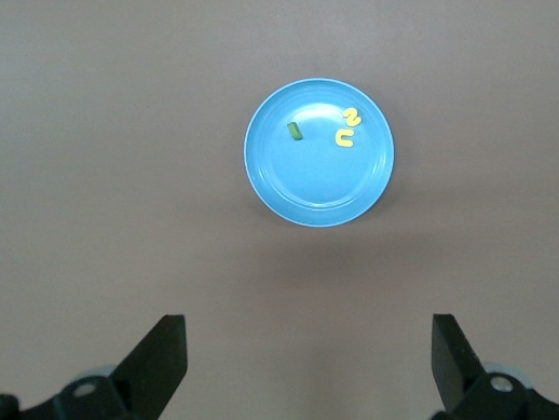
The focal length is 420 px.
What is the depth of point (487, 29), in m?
0.545
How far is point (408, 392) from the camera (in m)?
0.624
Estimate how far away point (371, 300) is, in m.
0.604
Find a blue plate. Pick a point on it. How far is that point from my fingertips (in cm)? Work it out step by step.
Where the fingertips would meet: pixel (310, 323), depth ~ 16.4 cm
Blue plate: pixel (319, 174), depth ~ 57.1 cm
Forward = object depth - fingertip depth = 57.1 - 16.4 = 40.7 cm
Right of the fingertips ~ -1.3 cm
Down from the fingertips ~ -5.0 cm
Total distance = sqrt(forward**2 + right**2 + down**2) = sqrt(40.7**2 + (-1.3)**2 + (-5.0)**2) = 41.0 cm
